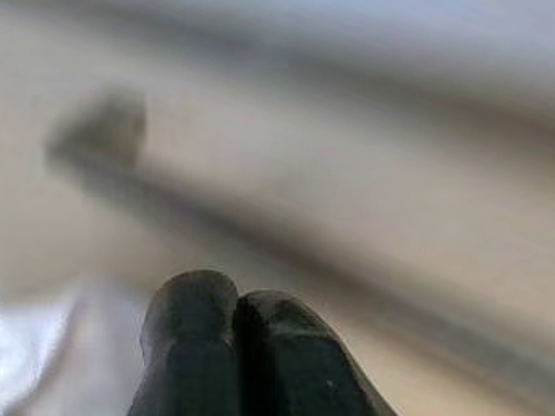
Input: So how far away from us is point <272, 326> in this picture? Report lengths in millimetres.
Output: 82 millimetres.
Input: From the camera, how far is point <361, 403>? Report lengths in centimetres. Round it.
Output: 6 centimetres.
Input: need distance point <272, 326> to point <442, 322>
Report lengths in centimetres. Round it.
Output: 6 centimetres.
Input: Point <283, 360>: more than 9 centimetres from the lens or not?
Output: No.
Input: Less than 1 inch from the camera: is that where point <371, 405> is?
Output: No.
